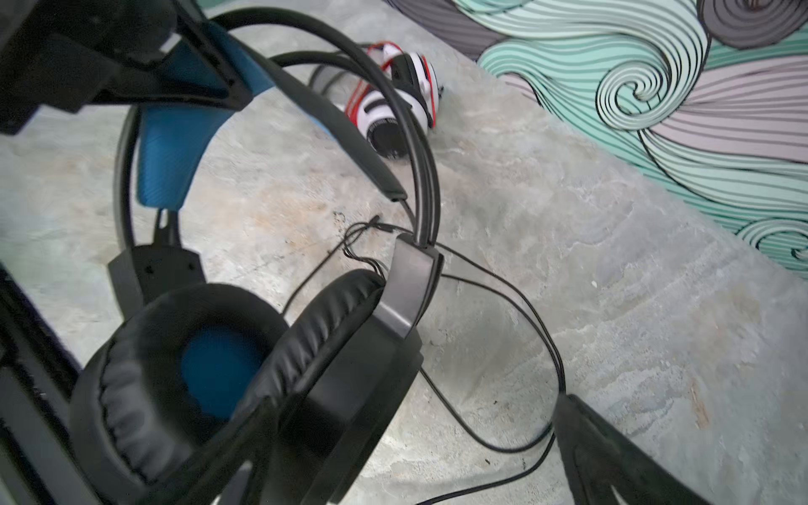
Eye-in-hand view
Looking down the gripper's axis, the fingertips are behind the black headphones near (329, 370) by 1.2 cm.
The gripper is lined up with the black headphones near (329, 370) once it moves 3.0 cm to the left and 0.4 cm up.
